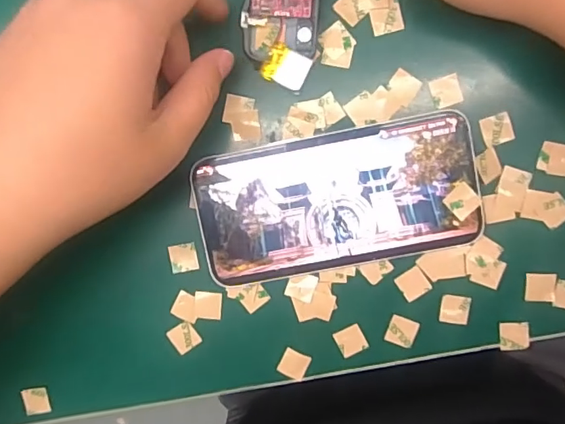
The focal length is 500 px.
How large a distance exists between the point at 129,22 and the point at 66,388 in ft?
0.727

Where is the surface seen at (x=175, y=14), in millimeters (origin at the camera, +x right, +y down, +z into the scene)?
(-42, -79, 196)

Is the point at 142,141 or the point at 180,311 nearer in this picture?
the point at 142,141

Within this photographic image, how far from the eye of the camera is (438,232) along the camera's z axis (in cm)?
25.8

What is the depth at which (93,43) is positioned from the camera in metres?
0.176

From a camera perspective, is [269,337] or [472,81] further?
[269,337]

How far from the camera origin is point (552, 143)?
255 mm

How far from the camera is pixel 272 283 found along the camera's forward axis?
27.6 centimetres

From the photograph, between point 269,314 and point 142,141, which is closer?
point 142,141

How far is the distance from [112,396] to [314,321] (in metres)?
0.129

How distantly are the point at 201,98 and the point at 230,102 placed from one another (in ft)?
0.155

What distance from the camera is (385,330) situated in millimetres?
275

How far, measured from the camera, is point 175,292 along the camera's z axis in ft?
0.916

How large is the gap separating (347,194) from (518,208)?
0.297 feet

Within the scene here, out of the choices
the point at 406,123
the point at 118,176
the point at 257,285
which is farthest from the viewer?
the point at 257,285

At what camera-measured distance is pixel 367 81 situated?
256mm

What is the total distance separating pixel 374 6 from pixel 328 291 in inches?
5.95

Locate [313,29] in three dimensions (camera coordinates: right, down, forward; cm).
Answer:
(1.5, -9.1, 24.8)

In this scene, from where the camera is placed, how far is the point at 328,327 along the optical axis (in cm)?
27.7

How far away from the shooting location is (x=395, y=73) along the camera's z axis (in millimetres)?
255

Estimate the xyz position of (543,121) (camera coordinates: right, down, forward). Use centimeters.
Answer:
(13.5, -4.7, 25.6)

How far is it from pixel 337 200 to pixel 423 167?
0.154 feet

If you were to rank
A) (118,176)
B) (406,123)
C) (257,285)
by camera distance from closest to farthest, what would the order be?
(118,176)
(406,123)
(257,285)
